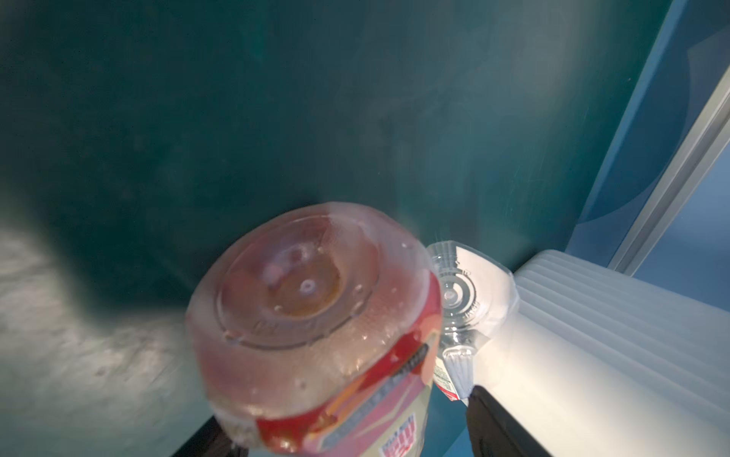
**How far into the scene is pixel (603, 383), counting from the camera, in inches?**
7.9

**what depth is pixel (411, 89) at
Use inches.**
4.3

**How far is pixel (179, 410) from me, looking through this camera, in inches?**
4.3

**In this picture, how far from the camera is pixel (249, 145), in inches?**
3.2

**What's the range from the camera to pixel (570, 22), in inches?**
6.2

**I want the one farther from the camera, pixel (147, 118) or pixel (442, 96).**
pixel (442, 96)

